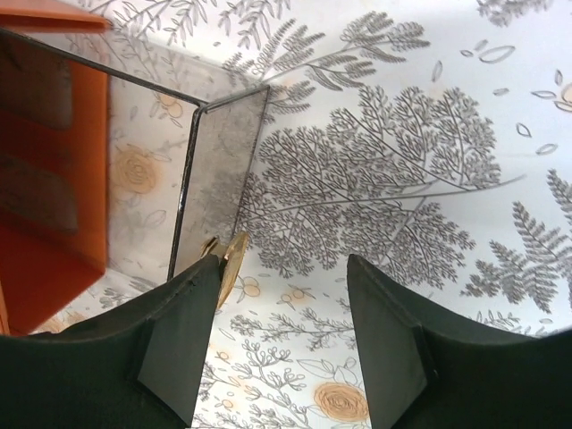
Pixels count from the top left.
The camera is separated from the surface at (x=496, y=105) by 0.14 m.
Relative to the camera, the surface at (x=393, y=114) sits at a depth of 0.15 m.
Relative to the camera, the surface at (x=239, y=181) is deeper than the surface at (x=329, y=24) by 0.03 m.
The depth of the surface at (x=307, y=388) exceeds that of the surface at (x=385, y=53) by 0.10 m.
The surface at (x=544, y=163) lies at roughly 0.14 m from the camera.
